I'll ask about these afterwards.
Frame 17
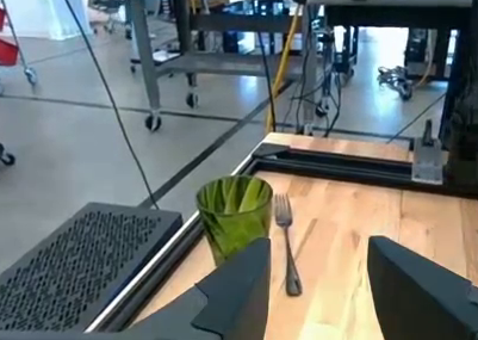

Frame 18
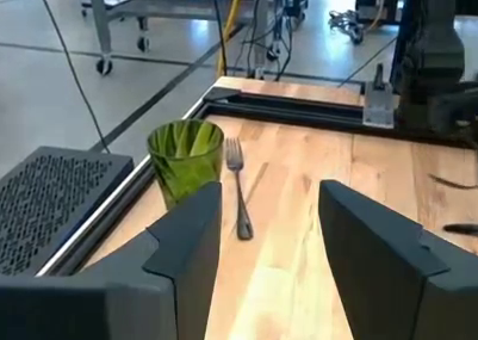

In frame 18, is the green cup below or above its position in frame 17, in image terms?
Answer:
above
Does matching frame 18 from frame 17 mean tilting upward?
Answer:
no
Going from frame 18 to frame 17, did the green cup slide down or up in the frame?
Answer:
down
